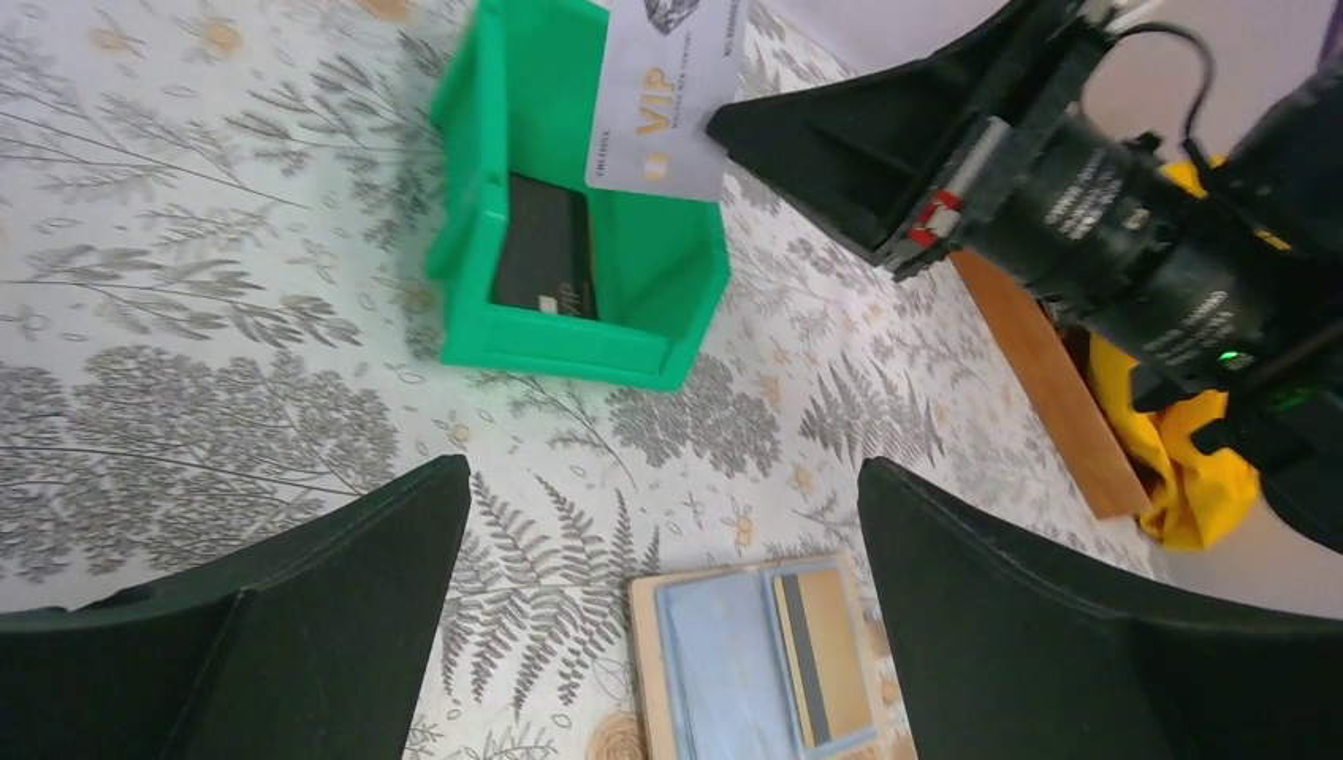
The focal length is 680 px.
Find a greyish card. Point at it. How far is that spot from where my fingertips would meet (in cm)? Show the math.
Where the fingertips would meet: pixel (665, 473), depth ≈ 14.9 cm
Greyish card: pixel (673, 38), depth ≈ 26.1 cm
Forward = object depth - fingertip depth = 26.1 - 14.9 = 11.2 cm
Right of the fingertips ≈ 0.2 cm
Down from the fingertips ≈ -15.3 cm
Straight-line distance = √(forward² + right² + down²) = √(11.2² + 0.2² + (-15.3)²) = 19.0 cm
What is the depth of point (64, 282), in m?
0.235
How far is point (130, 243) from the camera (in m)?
0.251
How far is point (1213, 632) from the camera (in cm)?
5.6
